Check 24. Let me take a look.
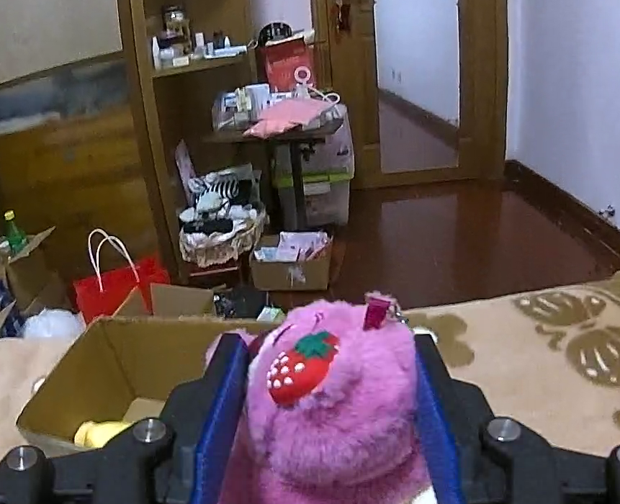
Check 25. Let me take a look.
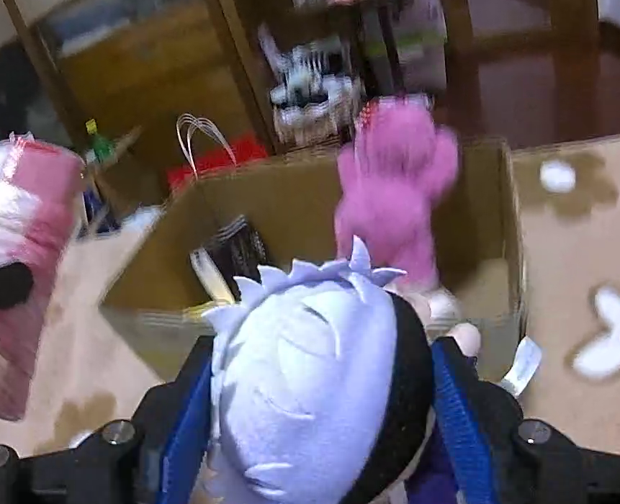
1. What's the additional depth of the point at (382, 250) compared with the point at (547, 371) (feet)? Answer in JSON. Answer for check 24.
{"estimate_ft": 4}
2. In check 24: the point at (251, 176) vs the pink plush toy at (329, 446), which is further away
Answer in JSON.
{"estimate": "point at (251, 176)"}
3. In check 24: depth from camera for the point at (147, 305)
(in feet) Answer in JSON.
{"estimate_ft": 3}
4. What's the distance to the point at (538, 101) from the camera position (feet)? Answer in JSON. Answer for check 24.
{"estimate_ft": 6}
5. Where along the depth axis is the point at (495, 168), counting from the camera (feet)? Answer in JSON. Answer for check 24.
{"estimate_ft": 7}
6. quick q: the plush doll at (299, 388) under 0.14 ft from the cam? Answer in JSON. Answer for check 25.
{"estimate": false}
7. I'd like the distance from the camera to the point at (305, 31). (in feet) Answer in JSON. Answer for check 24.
{"estimate_ft": 5}
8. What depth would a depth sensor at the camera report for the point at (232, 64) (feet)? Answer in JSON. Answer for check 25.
{"estimate_ft": 4}
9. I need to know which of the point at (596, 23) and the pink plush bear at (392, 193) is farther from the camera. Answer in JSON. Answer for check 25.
{"estimate": "point at (596, 23)"}
